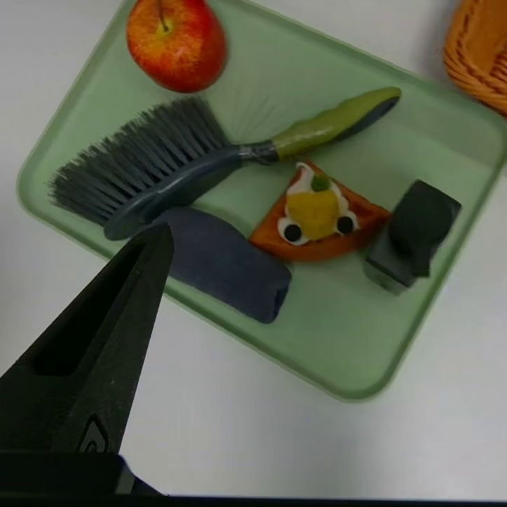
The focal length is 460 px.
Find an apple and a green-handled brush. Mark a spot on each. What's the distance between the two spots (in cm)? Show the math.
Apple: pixel (176, 34), depth ≈ 36.0 cm
Green-handled brush: pixel (157, 164), depth ≈ 36.9 cm
Difference in the image plane ≈ 10.3 cm
Depth difference = 36.9 - 36.0 = 0.9 cm
Straight-line distance = √(difference in the image plane² + depth difference²) = √(10.3² + 0.9²) = 10.3 cm
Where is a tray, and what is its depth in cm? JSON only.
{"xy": [341, 332], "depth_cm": 37.5}
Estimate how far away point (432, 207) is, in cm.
24.5
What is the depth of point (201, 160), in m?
0.367
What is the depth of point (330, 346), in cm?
37.4
